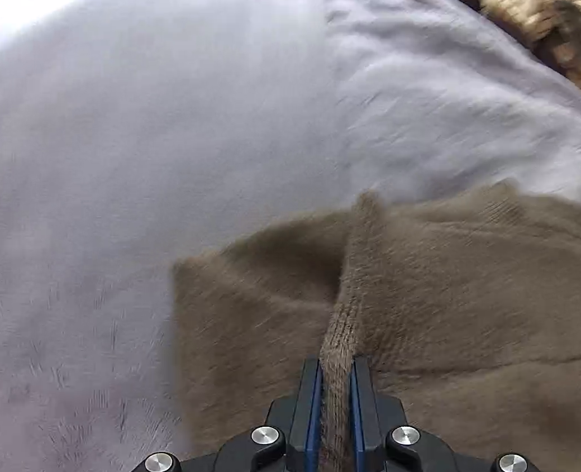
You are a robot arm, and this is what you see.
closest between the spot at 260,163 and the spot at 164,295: The spot at 164,295
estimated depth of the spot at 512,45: 37.3 cm
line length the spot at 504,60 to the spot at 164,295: 41.6 cm
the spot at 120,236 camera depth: 13.4 cm
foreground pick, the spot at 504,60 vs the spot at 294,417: The spot at 294,417
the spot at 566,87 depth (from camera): 31.6 cm
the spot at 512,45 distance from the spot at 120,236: 54.0 cm
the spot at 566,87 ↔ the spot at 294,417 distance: 49.9 cm
